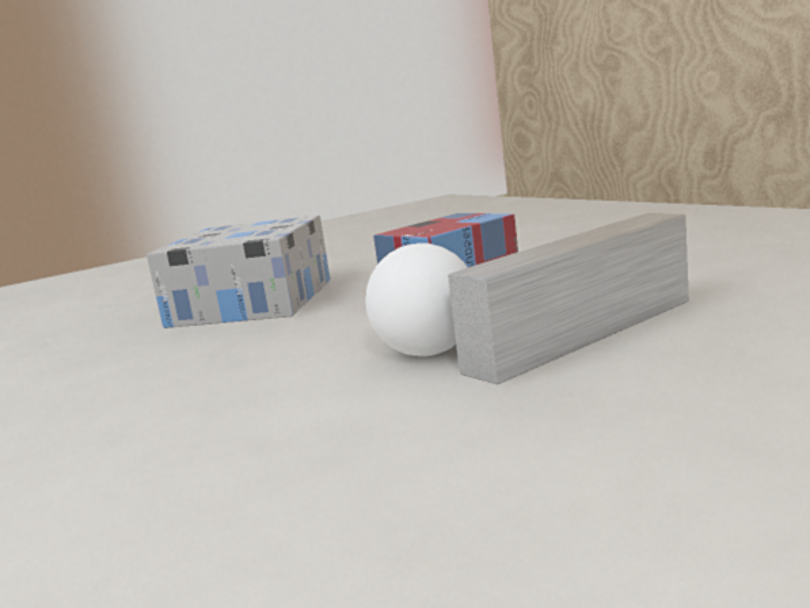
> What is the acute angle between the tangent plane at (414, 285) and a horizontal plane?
62 deg
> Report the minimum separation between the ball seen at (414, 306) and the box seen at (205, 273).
11.7 cm
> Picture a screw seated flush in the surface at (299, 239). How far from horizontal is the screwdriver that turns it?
0 deg
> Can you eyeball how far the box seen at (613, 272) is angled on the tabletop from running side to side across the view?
38 deg
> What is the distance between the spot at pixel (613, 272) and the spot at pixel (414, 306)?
10.1 cm
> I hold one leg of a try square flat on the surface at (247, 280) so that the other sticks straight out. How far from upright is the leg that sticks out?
90 deg
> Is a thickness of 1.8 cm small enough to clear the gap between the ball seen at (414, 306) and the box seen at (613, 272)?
No
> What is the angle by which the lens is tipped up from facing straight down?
76 deg
